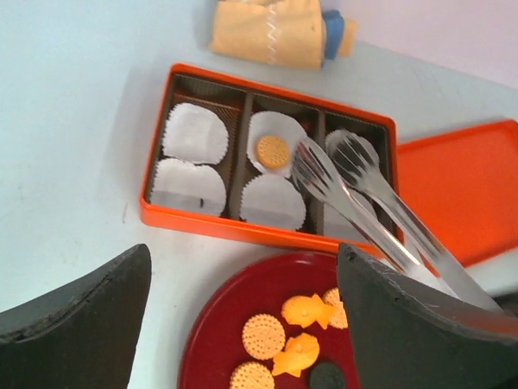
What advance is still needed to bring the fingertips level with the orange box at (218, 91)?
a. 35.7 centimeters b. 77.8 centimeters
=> a
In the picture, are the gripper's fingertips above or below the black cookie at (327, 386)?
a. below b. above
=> b
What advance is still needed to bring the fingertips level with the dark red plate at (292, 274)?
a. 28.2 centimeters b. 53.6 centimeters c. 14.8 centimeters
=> c
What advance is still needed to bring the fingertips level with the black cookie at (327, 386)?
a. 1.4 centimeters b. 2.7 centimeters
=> b
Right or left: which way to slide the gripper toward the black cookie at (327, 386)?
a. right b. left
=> a
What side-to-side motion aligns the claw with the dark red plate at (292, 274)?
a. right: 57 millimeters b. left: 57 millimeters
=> a
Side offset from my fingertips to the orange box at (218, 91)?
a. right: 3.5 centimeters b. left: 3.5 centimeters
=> b
